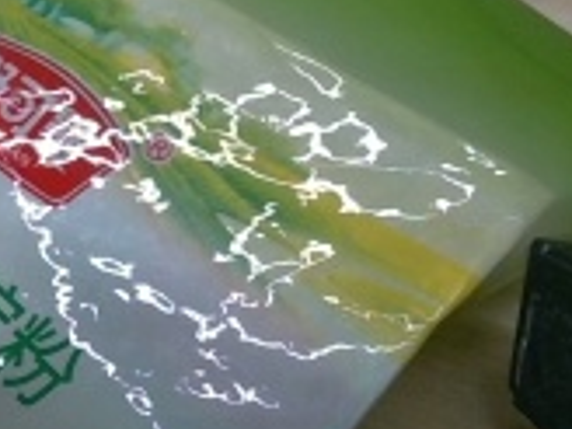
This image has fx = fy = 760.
The camera is separated from the bag at column 120, row 245 by 4 in.
The distance from the camera to the spot at column 249, row 308 is 4 in.
The distance between the lens and the spot at column 298, row 19 is 5 in.
